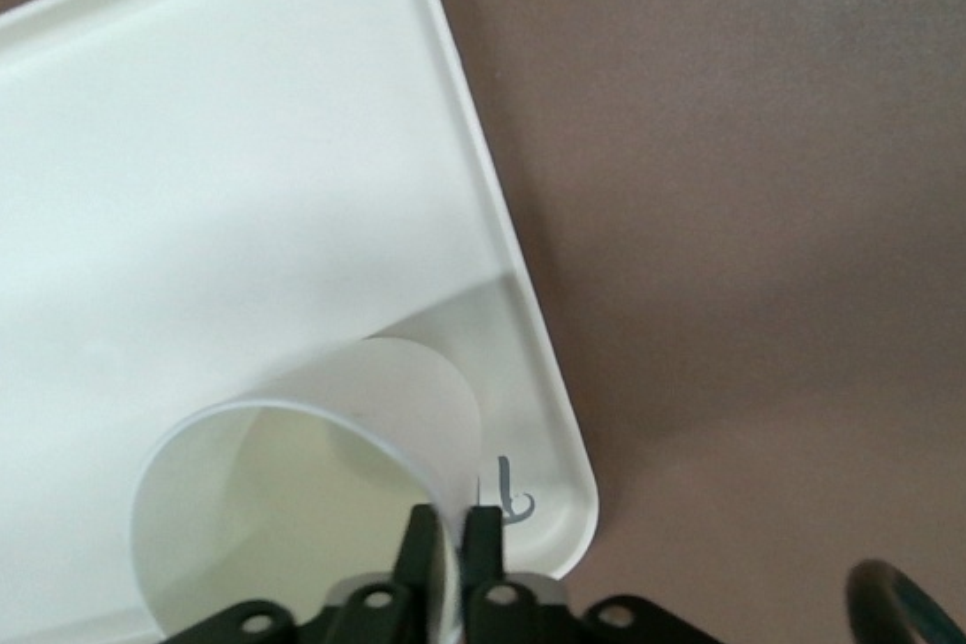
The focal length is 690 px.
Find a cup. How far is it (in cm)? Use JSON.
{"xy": [276, 494], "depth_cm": 19.8}
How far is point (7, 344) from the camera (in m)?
0.230
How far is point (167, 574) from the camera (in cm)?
15.8
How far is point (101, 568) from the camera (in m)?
0.248
